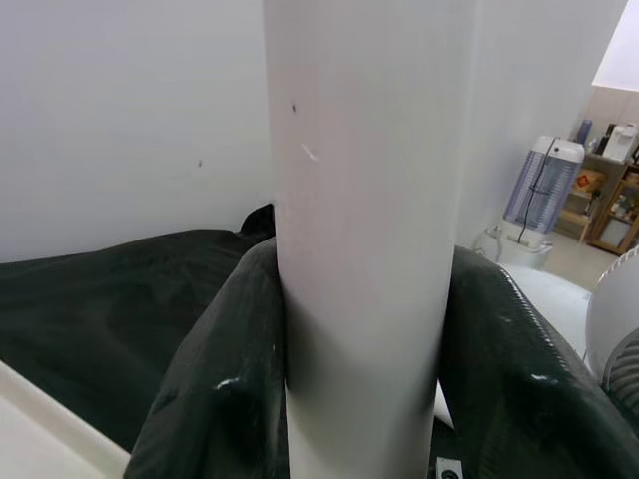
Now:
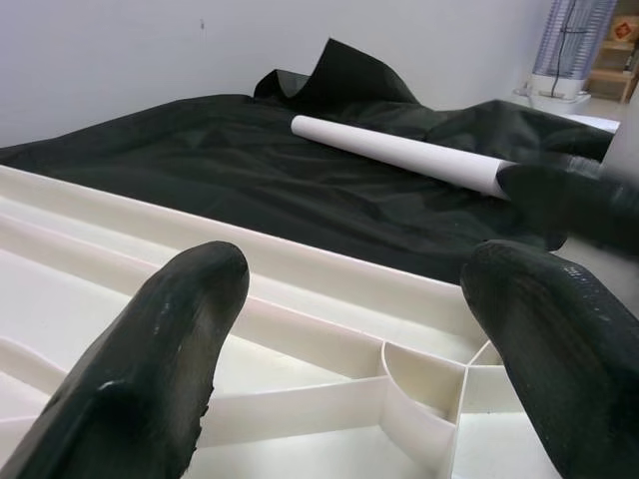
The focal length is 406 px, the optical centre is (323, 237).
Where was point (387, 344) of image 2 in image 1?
out of view
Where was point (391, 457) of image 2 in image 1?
out of view
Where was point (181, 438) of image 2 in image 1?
on the gripper
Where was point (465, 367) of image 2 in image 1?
out of view
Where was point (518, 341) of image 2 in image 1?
on the gripper
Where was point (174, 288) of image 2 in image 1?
on the gripper
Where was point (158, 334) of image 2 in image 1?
on the gripper
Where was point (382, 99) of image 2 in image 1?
hidden
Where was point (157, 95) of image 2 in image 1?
[136, 227]
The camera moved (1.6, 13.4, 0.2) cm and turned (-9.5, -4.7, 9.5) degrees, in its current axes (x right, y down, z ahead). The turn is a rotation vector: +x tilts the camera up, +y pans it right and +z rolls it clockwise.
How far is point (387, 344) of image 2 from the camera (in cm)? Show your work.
In image 1: out of view, so can't triangulate
Depth by eye ≈ 19.1 cm
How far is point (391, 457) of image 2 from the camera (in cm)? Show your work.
In image 1: out of view, so can't triangulate
Depth by eye ≈ 17.3 cm
